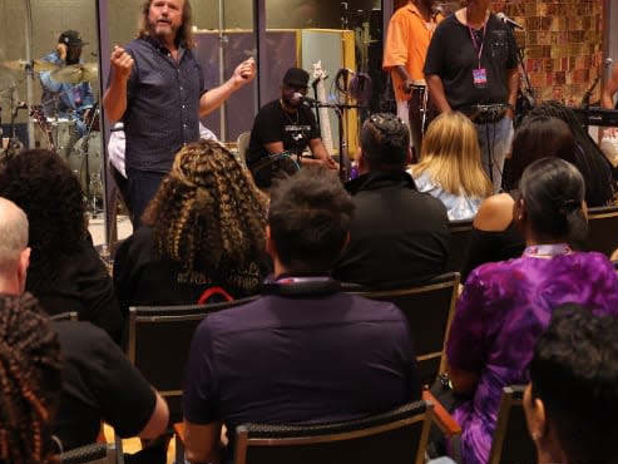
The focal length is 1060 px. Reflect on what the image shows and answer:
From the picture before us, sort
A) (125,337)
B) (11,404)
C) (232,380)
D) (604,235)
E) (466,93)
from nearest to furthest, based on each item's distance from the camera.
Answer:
1. (11,404)
2. (232,380)
3. (125,337)
4. (604,235)
5. (466,93)

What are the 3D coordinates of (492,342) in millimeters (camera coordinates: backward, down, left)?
(-2901, 299, -494)

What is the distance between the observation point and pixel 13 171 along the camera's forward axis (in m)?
3.26

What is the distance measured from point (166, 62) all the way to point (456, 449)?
299 cm

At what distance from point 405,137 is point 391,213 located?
1.07ft

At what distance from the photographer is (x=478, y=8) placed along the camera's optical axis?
263 inches

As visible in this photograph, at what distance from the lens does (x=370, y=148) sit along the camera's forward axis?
3.73 m

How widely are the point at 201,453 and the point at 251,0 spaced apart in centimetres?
601

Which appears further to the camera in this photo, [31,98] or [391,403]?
[31,98]

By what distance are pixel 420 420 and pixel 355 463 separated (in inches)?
7.1

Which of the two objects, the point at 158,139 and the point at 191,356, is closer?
the point at 191,356

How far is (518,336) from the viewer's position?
9.31 ft

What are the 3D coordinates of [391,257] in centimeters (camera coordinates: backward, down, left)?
(-357, 8, -28)

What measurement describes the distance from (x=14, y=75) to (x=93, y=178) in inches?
34.6

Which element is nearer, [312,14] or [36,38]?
[36,38]

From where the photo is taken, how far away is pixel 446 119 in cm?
450

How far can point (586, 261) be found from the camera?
291 cm

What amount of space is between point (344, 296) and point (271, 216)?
0.27 meters

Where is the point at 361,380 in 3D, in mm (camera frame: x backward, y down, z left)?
(-2499, 345, -122)

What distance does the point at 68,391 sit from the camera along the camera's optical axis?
2347 mm

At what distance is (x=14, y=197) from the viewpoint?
10.5 feet

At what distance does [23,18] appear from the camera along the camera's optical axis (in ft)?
22.5

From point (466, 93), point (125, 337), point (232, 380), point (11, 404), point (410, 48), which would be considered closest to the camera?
point (11, 404)
